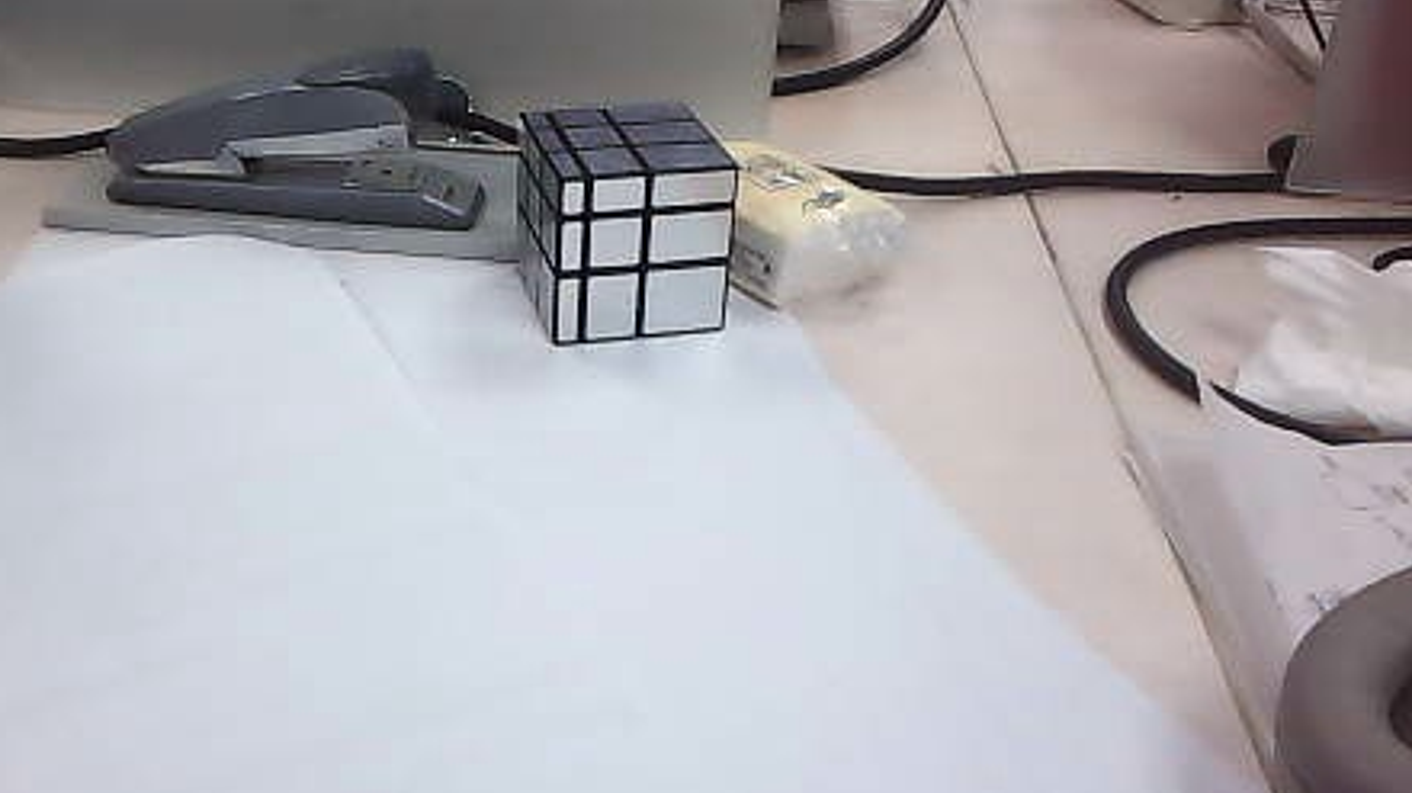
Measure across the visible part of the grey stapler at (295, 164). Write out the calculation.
Physical size: about 5.1 cm
Edges: (292, 216), (302, 72)
Size in the image = sqrt((302 - 292)^2 + (216 - 72)^2) = 144 px
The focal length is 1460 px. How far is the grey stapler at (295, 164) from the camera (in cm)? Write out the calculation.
Depth = focal length * physical size / size in the image = 1460 * 5.1 / 144 = 51.7 cm
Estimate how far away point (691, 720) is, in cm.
31.8
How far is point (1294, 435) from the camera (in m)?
0.402
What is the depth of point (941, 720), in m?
0.322
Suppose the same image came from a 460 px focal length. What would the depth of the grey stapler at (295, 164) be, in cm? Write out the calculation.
Depth = focal length * physical size / size in the image = 460 * 5.1 / 144 = 16.3 cm
